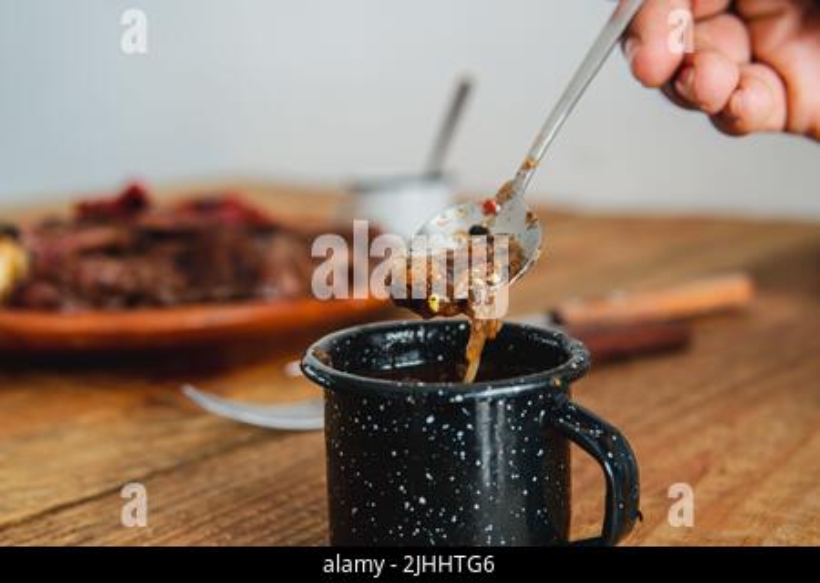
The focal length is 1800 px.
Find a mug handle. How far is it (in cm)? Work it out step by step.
Position in the image: (609, 463)
Edges: (563, 396), (629, 531)
Apparent span = sqrt((629 - 563)^2 + (531 - 396)^2) = 150 px
Actual span ≈ 4.1 cm
Depth = focal length * actual span / apparent span = 1800 * 4.1 / 150 = 49.2 cm
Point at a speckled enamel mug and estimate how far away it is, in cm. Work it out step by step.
Position in the image: (460, 438)
Edges: (325, 412), (635, 474)
Apparent span = sqrt((635 - 325)^2 + (474 - 412)^2) = 316 px
Actual span ≈ 8.8 cm
Depth = focal length * actual span / apparent span = 1800 * 8.8 / 316 = 50.1 cm
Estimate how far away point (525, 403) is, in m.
0.497
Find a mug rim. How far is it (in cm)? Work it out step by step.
Position in the image: (447, 388)
Edges: (301, 367), (585, 367)
Apparent span = 585 - 301 = 284 px
Actual span ≈ 7.9 cm
Depth = focal length * actual span / apparent span = 1800 * 7.9 / 284 = 50.1 cm
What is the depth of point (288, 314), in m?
0.743
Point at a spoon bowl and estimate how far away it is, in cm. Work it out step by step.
Position in the image: (489, 225)
Edges: (427, 223), (542, 235)
Apparent span = sqrt((542 - 427)^2 + (235 - 223)^2) = 116 px
Actual span ≈ 3.8 cm
Depth = focal length * actual span / apparent span = 1800 * 3.8 / 116 = 59.0 cm
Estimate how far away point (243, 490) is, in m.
0.607
